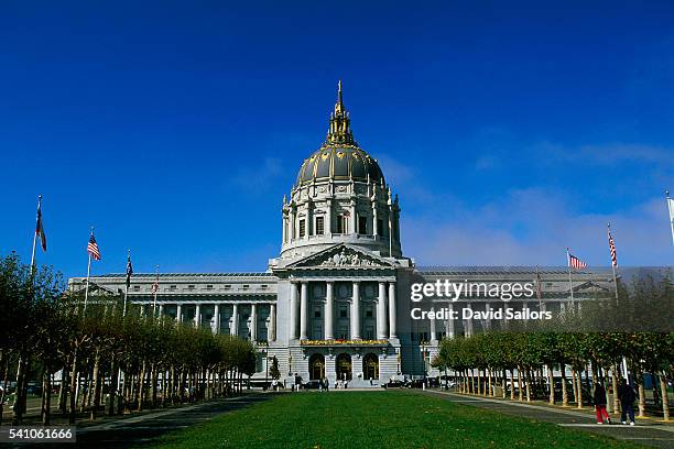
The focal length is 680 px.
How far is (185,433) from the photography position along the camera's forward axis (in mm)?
31594

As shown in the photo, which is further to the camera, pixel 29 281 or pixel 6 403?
pixel 6 403

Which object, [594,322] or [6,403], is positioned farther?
[6,403]

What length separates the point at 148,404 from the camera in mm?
59375

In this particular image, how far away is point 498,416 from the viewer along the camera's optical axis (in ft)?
129

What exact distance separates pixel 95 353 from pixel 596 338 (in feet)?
117

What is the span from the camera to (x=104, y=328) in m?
49.4

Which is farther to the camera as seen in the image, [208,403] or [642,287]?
[208,403]

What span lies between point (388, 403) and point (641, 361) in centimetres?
2003

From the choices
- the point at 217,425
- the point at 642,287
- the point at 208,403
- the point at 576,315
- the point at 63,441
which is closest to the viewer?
the point at 63,441

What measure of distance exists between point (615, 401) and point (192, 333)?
146 ft

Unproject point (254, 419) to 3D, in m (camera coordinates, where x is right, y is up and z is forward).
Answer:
(-4.74, -11.29, 39.19)

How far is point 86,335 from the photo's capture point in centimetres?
4825

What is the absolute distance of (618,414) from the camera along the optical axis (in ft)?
139

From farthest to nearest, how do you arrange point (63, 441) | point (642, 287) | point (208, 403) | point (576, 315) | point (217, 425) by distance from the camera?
point (208, 403), point (576, 315), point (642, 287), point (217, 425), point (63, 441)

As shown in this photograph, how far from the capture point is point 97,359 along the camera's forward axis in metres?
49.9

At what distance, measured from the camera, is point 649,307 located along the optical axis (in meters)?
41.1

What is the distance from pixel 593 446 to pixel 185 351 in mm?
50221

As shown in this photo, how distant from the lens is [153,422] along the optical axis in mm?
40469

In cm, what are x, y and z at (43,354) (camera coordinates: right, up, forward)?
(-2005, -892, 4634)

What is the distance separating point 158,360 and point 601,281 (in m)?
42.0

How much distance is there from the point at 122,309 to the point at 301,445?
40.1 m

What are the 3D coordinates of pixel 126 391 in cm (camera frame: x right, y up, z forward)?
(-1765, -1396, 5675)
